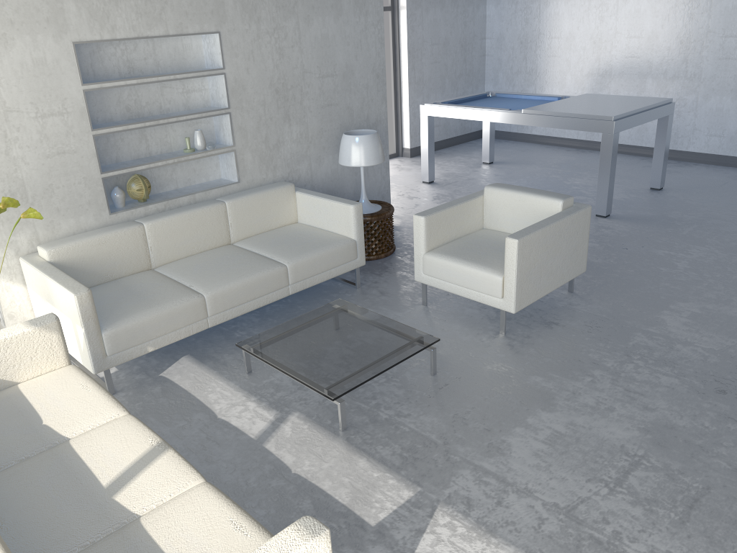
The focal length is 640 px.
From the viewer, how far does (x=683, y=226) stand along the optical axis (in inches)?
204

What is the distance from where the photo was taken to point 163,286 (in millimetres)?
3589

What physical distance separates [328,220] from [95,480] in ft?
8.43

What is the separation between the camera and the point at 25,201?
3519mm

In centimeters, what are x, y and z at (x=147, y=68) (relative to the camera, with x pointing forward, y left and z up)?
(402, 139, 131)

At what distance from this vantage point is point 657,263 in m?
4.50

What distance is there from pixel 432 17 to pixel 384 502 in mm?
6635

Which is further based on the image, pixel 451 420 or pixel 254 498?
pixel 451 420

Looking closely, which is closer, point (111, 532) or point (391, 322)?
point (111, 532)

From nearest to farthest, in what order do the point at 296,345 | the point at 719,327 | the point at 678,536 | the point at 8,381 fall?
1. the point at 678,536
2. the point at 8,381
3. the point at 296,345
4. the point at 719,327

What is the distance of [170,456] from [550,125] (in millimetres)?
4500

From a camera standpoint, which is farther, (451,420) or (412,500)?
(451,420)

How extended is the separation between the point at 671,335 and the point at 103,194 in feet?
11.1

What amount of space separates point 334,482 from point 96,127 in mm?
2552

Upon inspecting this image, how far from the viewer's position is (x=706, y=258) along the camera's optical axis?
179 inches

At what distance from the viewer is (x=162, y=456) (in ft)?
7.20

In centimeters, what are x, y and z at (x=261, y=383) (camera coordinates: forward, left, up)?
(330, 55, -55)

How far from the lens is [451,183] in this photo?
6.80m

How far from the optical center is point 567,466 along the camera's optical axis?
2603 millimetres

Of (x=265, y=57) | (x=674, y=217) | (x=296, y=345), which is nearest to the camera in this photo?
(x=296, y=345)

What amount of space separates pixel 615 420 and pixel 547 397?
12.8 inches

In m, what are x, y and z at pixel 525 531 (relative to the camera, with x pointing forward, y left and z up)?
(2.30, -0.57, -0.92)

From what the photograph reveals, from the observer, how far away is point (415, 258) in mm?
3970
